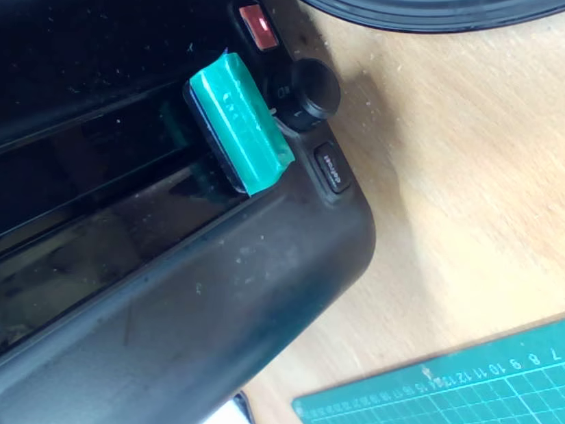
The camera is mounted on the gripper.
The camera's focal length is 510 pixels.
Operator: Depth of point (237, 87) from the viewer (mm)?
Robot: Roughly 216 millimetres from the viewpoint.
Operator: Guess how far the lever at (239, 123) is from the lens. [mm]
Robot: Estimated at 220 millimetres.
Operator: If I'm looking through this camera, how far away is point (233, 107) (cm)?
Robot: Roughly 22 centimetres.
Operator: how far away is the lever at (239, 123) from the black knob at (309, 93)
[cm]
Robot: About 5 centimetres.
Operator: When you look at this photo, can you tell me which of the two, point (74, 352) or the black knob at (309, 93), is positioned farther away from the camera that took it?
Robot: The black knob at (309, 93) sits farther back.
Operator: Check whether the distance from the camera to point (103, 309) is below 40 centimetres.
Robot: Yes
